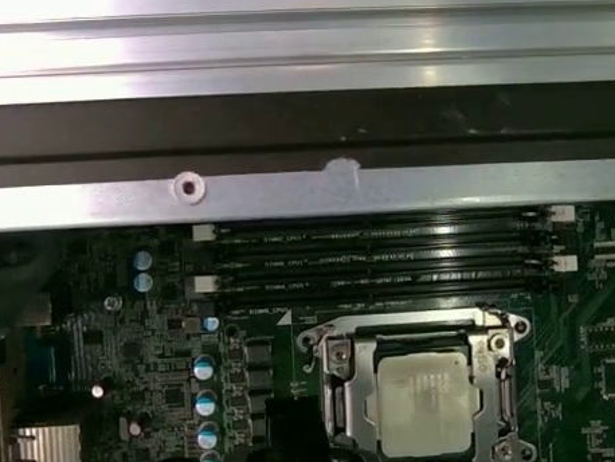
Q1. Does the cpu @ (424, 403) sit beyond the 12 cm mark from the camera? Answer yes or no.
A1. Yes.

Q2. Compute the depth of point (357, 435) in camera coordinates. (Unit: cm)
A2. 22.9

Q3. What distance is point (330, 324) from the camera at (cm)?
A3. 23.1

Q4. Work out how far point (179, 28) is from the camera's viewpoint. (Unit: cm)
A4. 24.3

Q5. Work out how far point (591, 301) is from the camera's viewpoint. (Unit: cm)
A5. 24.8

